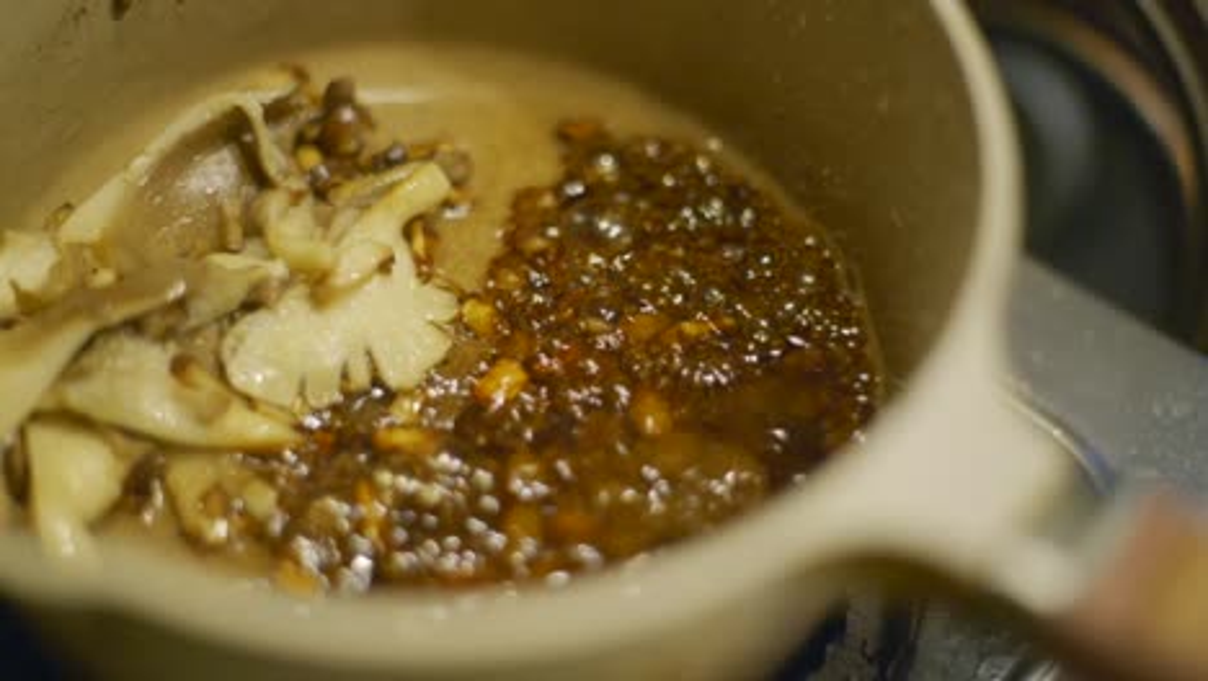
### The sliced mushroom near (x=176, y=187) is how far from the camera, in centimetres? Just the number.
40.9

